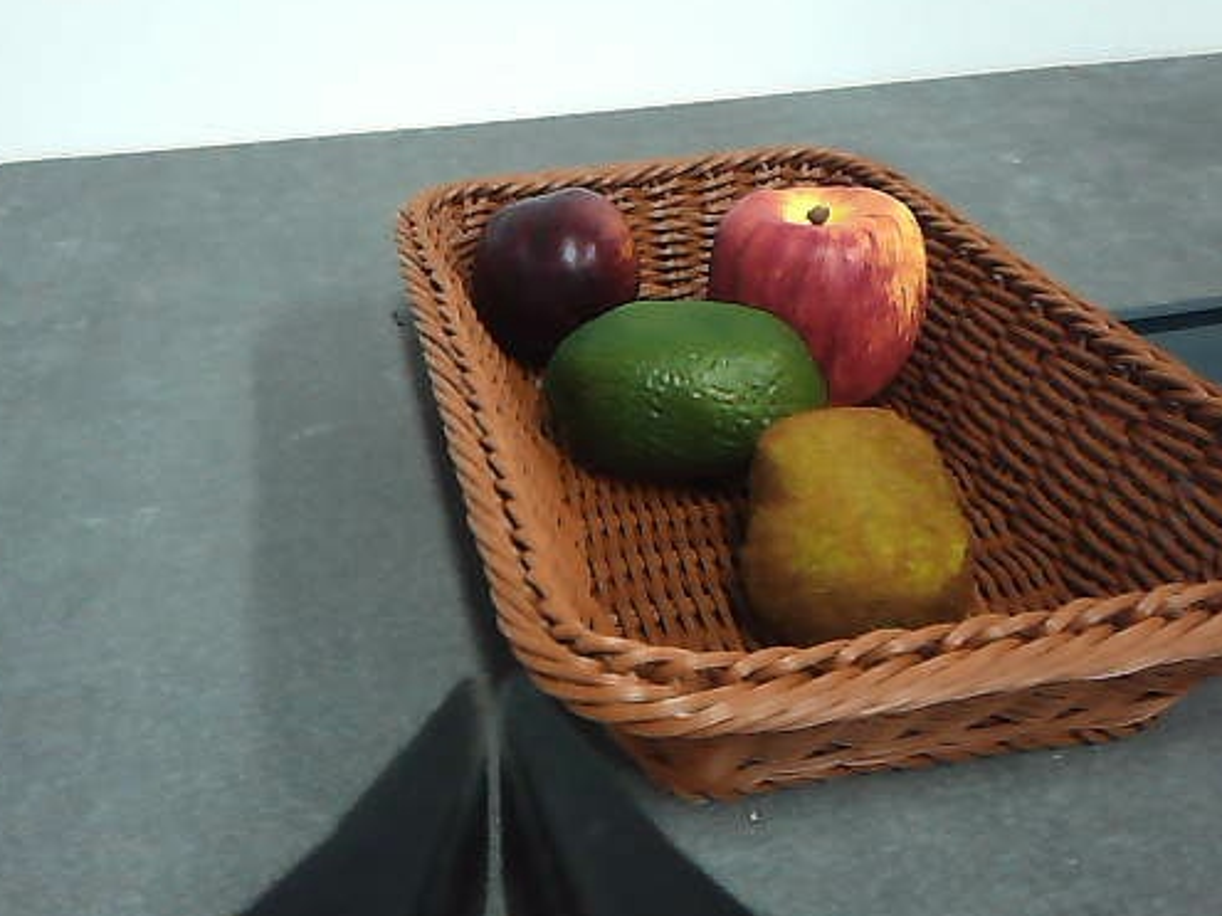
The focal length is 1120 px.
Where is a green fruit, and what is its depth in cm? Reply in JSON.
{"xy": [665, 388], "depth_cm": 31.8}
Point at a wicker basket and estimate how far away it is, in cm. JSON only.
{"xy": [1109, 470], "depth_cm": 30.4}
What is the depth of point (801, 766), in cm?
24.6
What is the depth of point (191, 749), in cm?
27.9
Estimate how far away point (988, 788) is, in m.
0.261
